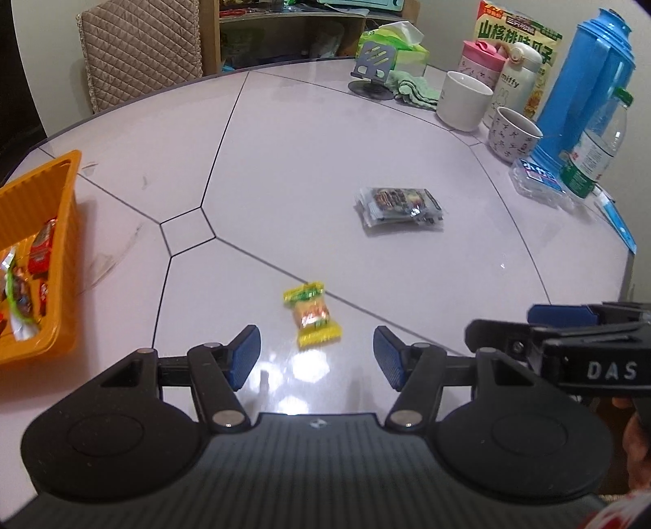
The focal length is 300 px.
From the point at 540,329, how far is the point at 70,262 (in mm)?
335

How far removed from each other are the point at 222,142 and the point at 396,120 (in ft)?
0.880

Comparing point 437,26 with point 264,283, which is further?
point 437,26

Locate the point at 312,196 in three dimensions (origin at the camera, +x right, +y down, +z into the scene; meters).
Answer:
(-0.005, -0.063, 0.308)

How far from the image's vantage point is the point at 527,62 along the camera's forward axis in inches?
13.49

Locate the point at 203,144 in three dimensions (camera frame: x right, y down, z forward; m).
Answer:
(-0.146, -0.145, 0.350)

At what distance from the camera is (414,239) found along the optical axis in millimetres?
289

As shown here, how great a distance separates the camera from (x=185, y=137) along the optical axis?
0.357 m

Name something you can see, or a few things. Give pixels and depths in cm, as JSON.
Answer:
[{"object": "table", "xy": [285, 163], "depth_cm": 33.7}]

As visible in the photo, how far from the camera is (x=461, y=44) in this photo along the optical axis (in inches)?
36.14

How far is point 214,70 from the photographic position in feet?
2.782

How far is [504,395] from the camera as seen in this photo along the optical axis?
0.060 meters

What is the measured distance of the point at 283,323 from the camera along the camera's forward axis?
0.226 m

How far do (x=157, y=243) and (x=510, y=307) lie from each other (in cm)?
34.5

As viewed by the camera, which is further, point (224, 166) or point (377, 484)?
point (224, 166)

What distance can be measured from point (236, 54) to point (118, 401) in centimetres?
143.0

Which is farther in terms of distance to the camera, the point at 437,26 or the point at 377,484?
the point at 437,26

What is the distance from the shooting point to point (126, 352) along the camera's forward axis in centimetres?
19.3
